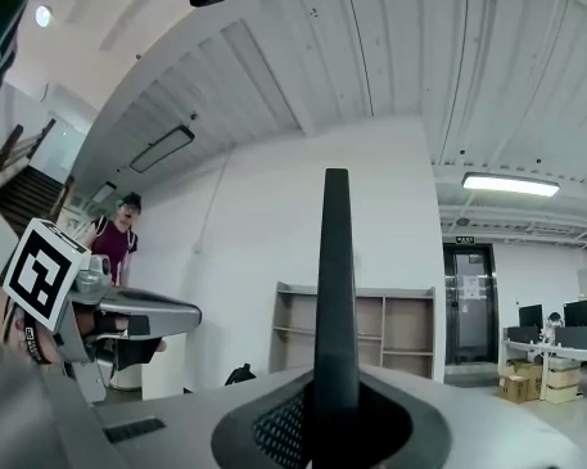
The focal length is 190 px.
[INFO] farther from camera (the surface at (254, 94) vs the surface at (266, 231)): the surface at (254, 94)
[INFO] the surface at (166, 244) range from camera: 161 centimeters
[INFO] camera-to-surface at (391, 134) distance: 116 centimeters
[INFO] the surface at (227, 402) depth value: 6 centimeters
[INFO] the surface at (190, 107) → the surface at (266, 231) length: 148 centimeters
